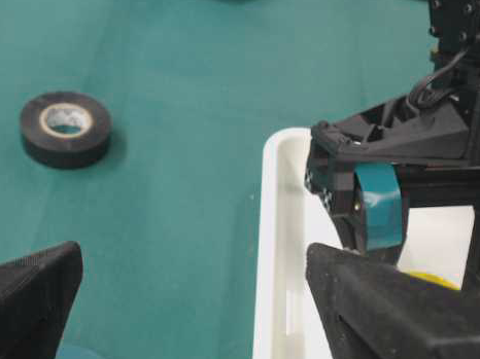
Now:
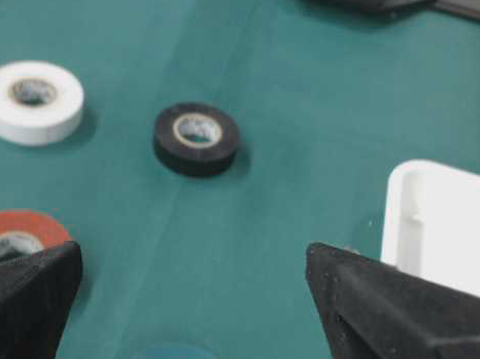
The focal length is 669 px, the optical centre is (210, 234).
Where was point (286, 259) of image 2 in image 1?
[169, 244]
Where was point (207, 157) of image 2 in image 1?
[79, 147]
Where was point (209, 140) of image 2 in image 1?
[81, 129]
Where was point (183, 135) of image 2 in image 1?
[52, 126]
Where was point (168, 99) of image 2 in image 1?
[34, 90]
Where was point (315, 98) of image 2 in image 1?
[189, 75]
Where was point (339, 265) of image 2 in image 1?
on the gripper
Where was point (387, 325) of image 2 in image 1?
on the gripper
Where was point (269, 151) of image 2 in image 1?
[144, 134]
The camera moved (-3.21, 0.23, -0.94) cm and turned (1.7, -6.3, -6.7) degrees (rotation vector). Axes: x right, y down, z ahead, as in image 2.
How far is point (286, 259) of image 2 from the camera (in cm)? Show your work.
In image 1: (169, 244)
Lens distortion: small
With the camera's turn undone = (169, 244) rotated by (-1.7, 6.3, 6.7) degrees = (240, 263)
Shift in x = 240 - 286 = -46 px
Pixels from centre = 240 - 210 = 30 px
Depth = (focal length * move right - pixels from centre * move ahead) / shift = (669 * (-3.21) - 30 * (-0.94)) / (-46) = (-2147.49 - (-28.2)) / (-46) = -2119.29 / (-46) = 46.1 cm
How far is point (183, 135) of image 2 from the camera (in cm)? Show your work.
In image 1: (52, 126)
Lens distortion: small
With the camera's turn undone = (52, 126) rotated by (-1.7, 6.3, 6.7) degrees = (140, 135)
Shift in x = 140 - 183 = -43 px
Pixels from centre = 140 - 210 = -70 px
Depth = (focal length * move right - pixels from centre * move ahead) / shift = (669 * (-3.21) - (-70) * (-0.94)) / (-43) = (-2147.49 - 65.8) / (-43) = -2213.29 / (-43) = 51.5 cm
